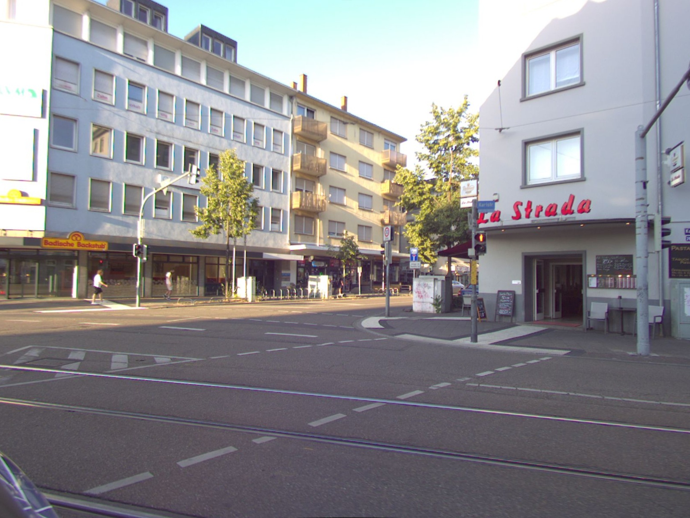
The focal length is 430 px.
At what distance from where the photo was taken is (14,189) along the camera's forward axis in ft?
73.3

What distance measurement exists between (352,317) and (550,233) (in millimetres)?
8212

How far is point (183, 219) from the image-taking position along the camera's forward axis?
2861cm

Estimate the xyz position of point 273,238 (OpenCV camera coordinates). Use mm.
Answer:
(-5569, -1537, 33789)

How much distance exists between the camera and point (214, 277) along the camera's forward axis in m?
34.3

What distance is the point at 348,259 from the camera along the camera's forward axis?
1296 inches

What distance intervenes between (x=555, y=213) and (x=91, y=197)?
78.3 ft

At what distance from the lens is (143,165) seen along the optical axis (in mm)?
26541

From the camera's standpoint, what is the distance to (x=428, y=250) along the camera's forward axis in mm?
40523

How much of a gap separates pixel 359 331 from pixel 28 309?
16.6 meters

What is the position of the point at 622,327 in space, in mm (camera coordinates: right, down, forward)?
(8409, 2019, 12963)

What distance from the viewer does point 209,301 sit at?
28927 millimetres

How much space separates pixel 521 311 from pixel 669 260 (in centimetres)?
455

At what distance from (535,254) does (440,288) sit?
505cm

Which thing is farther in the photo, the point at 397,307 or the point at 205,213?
the point at 205,213

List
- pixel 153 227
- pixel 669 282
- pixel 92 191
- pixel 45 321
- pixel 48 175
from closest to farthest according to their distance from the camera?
pixel 669 282, pixel 45 321, pixel 48 175, pixel 92 191, pixel 153 227

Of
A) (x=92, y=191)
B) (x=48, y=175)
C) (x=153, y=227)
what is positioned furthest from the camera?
(x=153, y=227)

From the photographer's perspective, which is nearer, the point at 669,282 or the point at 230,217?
the point at 669,282

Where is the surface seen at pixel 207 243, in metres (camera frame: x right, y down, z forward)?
(-9.43, -1.01, 29.61)

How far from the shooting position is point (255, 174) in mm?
34957

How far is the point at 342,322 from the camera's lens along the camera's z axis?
16038 millimetres

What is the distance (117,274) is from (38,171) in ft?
30.3

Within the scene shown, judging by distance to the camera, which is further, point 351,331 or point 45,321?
point 45,321
